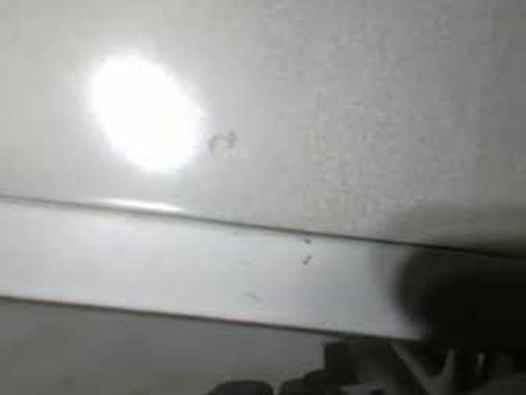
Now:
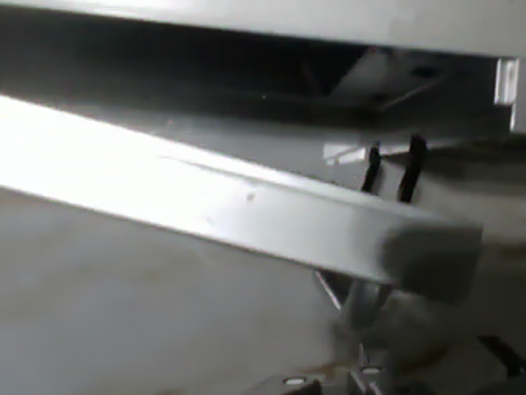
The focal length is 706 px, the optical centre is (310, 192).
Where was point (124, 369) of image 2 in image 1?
out of view
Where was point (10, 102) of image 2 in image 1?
moved
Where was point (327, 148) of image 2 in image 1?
hidden
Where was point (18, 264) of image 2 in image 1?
out of view
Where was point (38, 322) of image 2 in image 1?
out of view
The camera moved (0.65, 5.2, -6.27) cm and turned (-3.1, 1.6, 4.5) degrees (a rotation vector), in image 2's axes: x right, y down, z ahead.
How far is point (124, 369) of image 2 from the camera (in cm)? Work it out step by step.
Same point in image 1: out of view, so can't triangulate
Depth: about 49.5 cm
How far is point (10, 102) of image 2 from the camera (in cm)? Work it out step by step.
Same point in image 1: it moved, so can't triangulate
Depth: about 22.4 cm
